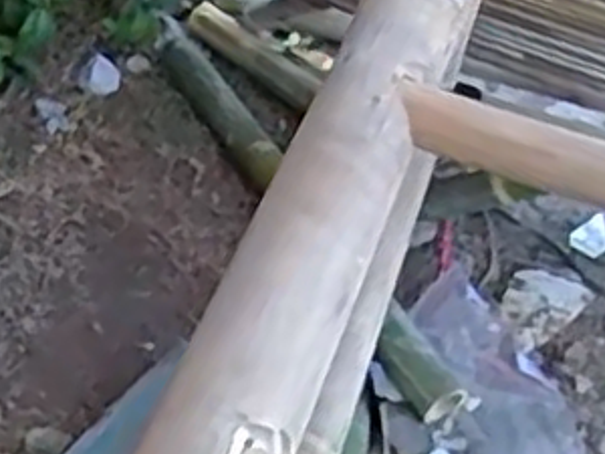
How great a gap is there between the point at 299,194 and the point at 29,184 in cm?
120.3

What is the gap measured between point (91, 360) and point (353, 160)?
0.991m

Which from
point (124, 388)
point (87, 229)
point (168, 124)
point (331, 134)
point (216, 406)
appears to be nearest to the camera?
point (216, 406)

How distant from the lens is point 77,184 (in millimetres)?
1816

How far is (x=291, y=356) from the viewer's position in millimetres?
595

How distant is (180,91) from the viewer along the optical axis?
6.597 ft

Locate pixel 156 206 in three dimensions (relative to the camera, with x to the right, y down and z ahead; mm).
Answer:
(-224, -30, 1807)

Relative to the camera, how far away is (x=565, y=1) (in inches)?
70.96

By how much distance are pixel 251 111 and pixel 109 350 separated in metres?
0.527

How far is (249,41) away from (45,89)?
0.362m

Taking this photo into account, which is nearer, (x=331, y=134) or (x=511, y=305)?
(x=331, y=134)

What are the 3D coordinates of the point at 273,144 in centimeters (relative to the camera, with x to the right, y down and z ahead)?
(-4.7, -13.3, 190.5)

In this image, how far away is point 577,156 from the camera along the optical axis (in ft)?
2.364

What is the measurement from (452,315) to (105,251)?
51.1cm

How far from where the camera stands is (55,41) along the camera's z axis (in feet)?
6.575

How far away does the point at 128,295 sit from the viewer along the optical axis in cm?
170.2

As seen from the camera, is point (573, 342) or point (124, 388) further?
point (573, 342)

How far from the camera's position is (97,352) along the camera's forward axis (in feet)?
5.288

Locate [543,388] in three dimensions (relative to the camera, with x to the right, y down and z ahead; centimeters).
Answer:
(33.0, 22.1, 169.5)

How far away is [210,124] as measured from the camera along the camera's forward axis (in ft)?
6.400

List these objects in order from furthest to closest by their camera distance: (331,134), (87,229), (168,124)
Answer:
(168,124) > (87,229) > (331,134)

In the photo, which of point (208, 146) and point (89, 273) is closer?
point (89, 273)

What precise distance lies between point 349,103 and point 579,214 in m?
1.263
